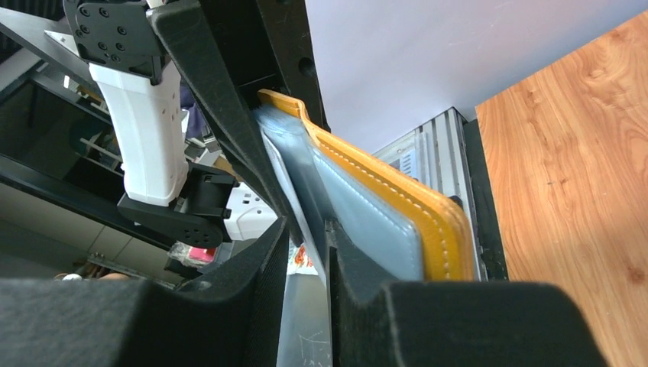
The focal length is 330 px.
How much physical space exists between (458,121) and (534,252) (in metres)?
0.309

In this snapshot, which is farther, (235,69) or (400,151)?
(400,151)

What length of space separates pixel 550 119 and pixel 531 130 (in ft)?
0.087

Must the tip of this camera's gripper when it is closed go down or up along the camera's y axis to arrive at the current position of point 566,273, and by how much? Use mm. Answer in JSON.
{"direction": "down", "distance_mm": 81}

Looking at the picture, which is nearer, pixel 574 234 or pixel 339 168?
pixel 339 168

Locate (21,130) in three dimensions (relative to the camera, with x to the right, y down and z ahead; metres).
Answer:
(-3.257, -0.555, 3.535)

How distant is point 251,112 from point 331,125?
1.891 feet

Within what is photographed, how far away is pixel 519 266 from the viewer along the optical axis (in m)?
0.396

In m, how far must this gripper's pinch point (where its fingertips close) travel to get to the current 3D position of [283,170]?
0.027

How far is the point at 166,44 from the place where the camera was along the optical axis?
139 millimetres

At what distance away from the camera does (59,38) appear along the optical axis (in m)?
0.557

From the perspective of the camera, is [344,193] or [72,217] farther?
[72,217]

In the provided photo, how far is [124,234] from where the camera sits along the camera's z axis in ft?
12.251

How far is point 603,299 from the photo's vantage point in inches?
12.57

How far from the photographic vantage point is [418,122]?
683 mm

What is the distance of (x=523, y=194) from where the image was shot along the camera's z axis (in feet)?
1.435

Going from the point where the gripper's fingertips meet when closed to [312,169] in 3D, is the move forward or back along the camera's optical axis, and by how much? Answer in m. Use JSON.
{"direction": "back", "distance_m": 0.024}

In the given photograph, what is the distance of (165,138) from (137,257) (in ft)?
13.963

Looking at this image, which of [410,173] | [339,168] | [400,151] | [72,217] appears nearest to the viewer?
[339,168]

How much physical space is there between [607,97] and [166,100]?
0.521 m

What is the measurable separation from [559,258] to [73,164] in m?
4.663

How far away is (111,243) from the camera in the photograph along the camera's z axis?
379.4 centimetres

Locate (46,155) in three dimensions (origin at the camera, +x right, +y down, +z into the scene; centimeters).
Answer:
(-304.5, -28.8, 361.4)

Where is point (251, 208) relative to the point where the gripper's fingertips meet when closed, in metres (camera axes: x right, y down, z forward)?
(-0.080, 0.013, 0.253)

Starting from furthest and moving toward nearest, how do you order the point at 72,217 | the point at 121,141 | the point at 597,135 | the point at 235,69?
the point at 72,217
the point at 597,135
the point at 121,141
the point at 235,69

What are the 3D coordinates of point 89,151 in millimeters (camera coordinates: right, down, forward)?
(-2833, -364, 3991)

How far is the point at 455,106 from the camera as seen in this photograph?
25.10 inches
